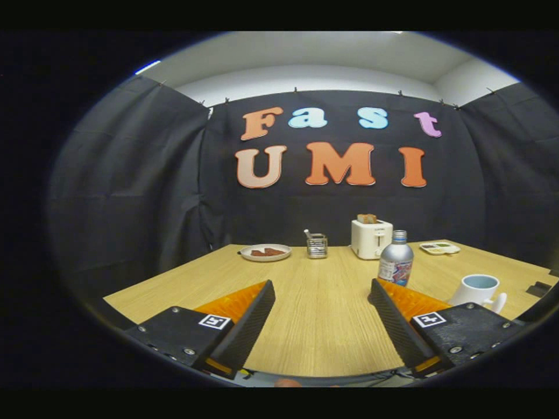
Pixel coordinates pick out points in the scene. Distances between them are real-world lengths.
The point at (x=351, y=325) and the point at (x=441, y=235) are 83 centimeters apart.
The point at (x=386, y=259) and the point at (x=172, y=117) are 126 centimeters apart.
The point at (x=224, y=206) and the point at (x=230, y=219) are 9 centimeters apart.
